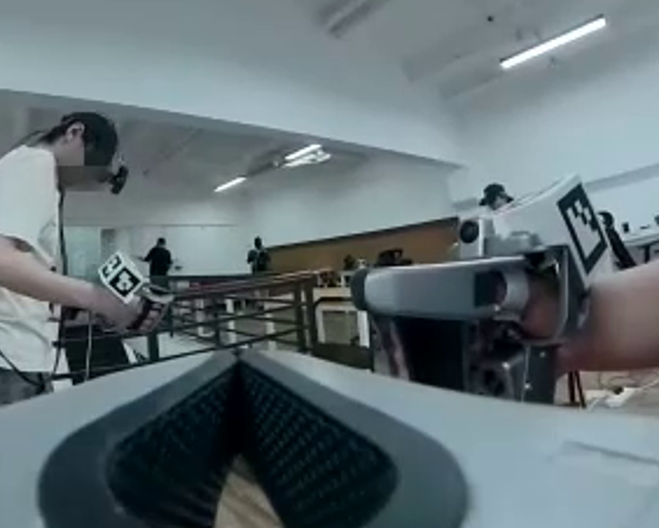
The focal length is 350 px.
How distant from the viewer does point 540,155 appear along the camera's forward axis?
4.508 metres

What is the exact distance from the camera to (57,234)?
2.277 feet

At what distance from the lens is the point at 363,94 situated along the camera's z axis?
10.934 ft

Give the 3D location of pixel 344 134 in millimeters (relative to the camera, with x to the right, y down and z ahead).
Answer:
(170, -1143, 3055)

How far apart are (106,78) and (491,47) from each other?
4.453 meters

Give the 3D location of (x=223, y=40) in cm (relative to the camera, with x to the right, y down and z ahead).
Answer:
(-70.4, -160.1, 211.0)

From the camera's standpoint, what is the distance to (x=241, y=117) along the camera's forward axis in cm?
221.8

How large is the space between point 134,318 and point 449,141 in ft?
16.182

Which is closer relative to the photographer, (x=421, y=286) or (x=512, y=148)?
(x=421, y=286)

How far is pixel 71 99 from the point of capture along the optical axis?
1376 mm

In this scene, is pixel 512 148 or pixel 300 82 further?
pixel 512 148

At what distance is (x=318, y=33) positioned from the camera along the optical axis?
2891 millimetres

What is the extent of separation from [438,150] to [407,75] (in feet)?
3.365

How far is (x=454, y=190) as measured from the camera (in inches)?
212.18

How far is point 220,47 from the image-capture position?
209.1 centimetres

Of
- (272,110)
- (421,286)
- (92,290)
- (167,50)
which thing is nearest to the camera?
(421,286)

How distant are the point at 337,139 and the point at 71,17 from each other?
7.495 ft

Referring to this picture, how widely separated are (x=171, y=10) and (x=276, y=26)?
0.996m

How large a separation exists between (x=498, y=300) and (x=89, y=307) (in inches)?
27.82

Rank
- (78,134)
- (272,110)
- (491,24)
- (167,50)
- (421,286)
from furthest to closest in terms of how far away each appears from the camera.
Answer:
(491,24)
(272,110)
(167,50)
(78,134)
(421,286)

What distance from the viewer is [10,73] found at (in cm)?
109.7

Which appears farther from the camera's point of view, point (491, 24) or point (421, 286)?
point (491, 24)

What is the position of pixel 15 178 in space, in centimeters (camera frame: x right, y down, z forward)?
(-69.8, -16.1, 56.9)
